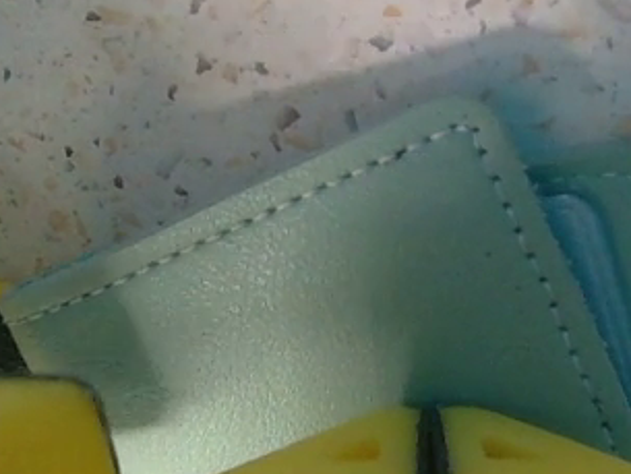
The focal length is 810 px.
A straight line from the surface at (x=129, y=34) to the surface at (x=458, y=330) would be 55 millimetres long.
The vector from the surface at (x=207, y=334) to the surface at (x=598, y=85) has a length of 52 millimetres.
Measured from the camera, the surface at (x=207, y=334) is 97 millimetres away.
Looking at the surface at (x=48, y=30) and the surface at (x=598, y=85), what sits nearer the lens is the surface at (x=598, y=85).
